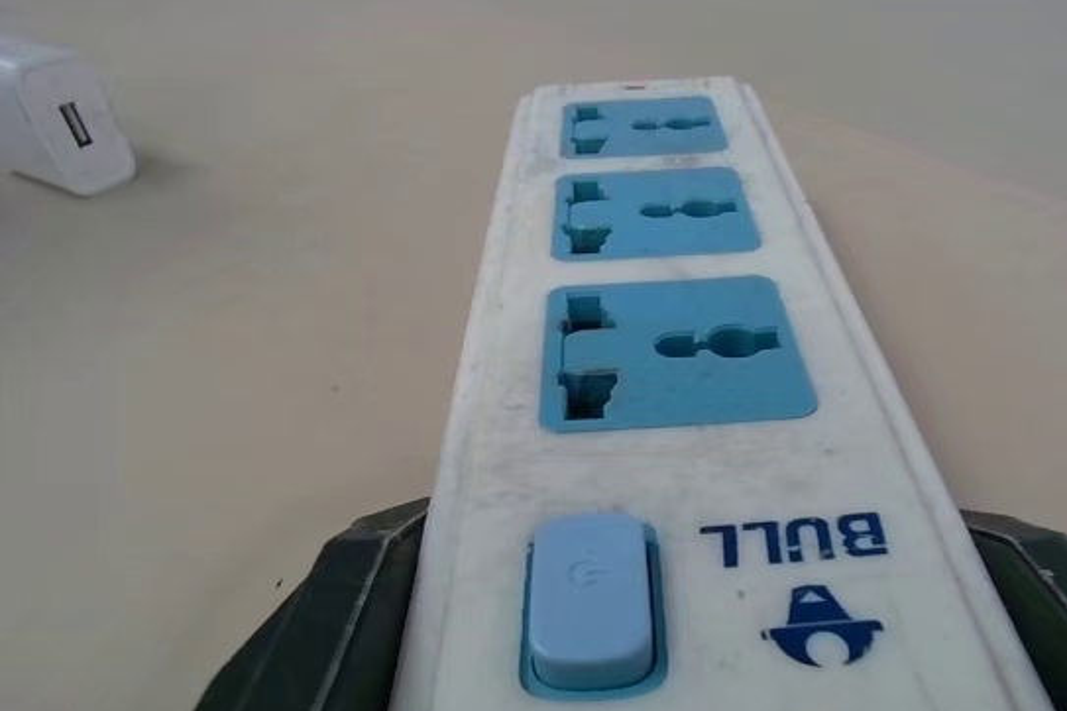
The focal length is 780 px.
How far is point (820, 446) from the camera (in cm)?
8.2
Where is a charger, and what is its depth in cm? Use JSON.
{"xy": [59, 140], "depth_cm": 22.2}
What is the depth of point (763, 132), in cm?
15.3
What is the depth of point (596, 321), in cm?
10.8
